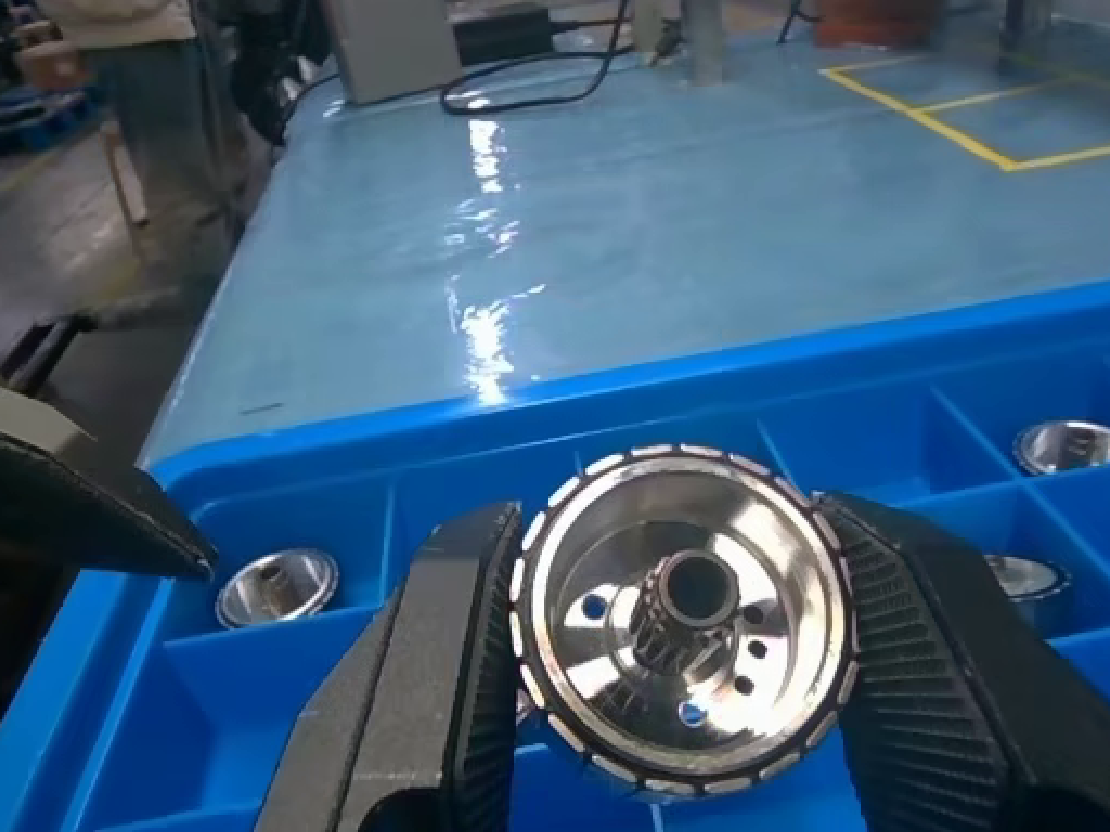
How far is the metal rollers from me, looking through this camera?
[A] 8.0 cm
[B] 14.2 cm
A
Is the metal rollers small enough across to fit a 5 cm opening?
[A] No
[B] Yes
B
